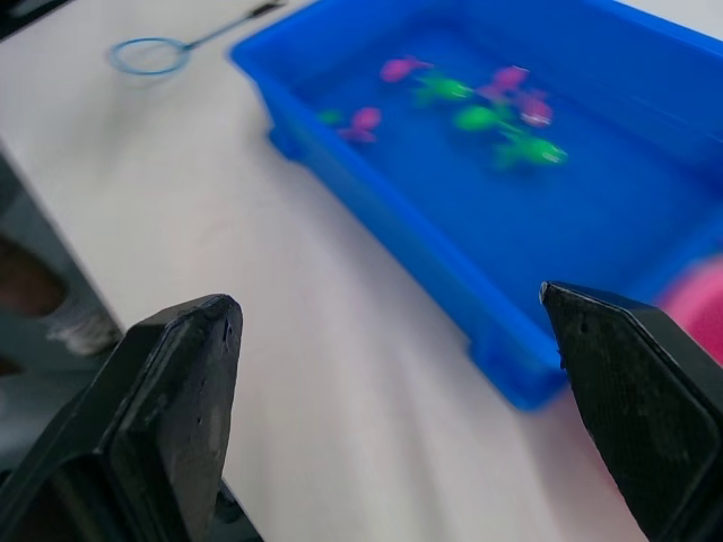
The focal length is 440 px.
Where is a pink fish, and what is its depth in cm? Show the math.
Position in the image: (398, 68)
Endpoints: (381, 76), (418, 60)
Apparent size = √((418 − 381)² + (76 − 60)²) = 40 px
Real size ≈ 3.2 cm
Distance = focal length × real size ÷ apparent size = 440 × 3.2 ÷ 40 = 35.2 cm
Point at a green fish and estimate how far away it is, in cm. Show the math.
Position in the image: (441, 87)
Endpoints: (417, 91), (464, 84)
Apparent size = √((464 − 417)² + (91 − 84)²) = 48 px
Real size ≈ 3.5 cm
Distance = focal length × real size ÷ apparent size = 440 × 3.5 ÷ 48 = 32.1 cm
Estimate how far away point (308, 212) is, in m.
0.315
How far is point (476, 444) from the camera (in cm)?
22.3
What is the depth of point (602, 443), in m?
0.078
